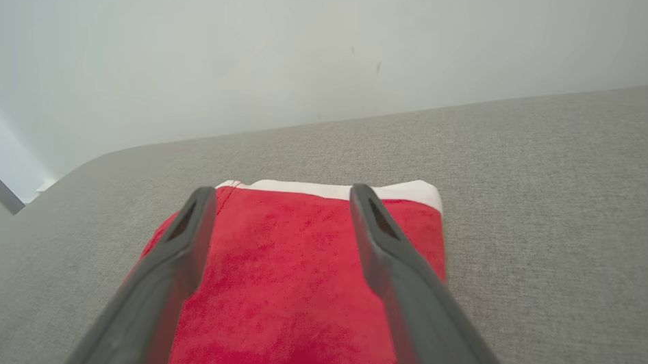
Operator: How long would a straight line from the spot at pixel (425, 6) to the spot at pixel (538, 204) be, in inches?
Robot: Approx. 13.2 in
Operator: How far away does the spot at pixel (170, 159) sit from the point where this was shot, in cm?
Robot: Approx. 43.0 cm
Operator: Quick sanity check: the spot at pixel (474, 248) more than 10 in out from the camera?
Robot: No
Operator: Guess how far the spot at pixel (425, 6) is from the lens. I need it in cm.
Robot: Approx. 44.5 cm
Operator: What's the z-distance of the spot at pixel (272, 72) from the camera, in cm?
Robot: Approx. 56.5 cm
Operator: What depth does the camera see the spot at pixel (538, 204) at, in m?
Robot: Approx. 0.221 m
